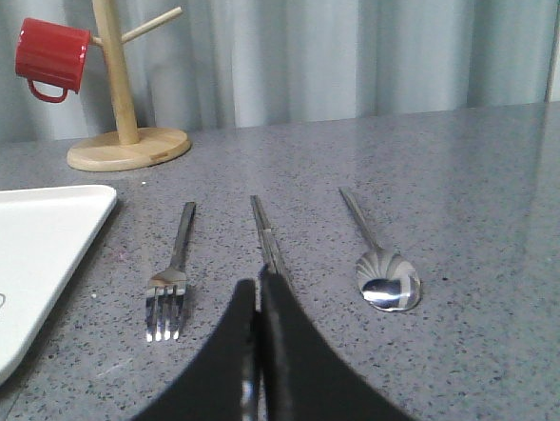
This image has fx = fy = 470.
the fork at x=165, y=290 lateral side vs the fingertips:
Left.
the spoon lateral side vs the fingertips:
Right.
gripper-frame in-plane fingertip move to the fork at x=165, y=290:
Left 2 inches, down 4 inches.
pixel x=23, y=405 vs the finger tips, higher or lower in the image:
Lower.
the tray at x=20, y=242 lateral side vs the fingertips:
Left.
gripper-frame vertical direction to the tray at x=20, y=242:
Down.
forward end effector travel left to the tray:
9 inches.
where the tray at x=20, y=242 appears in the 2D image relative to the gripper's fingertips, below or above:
Above.
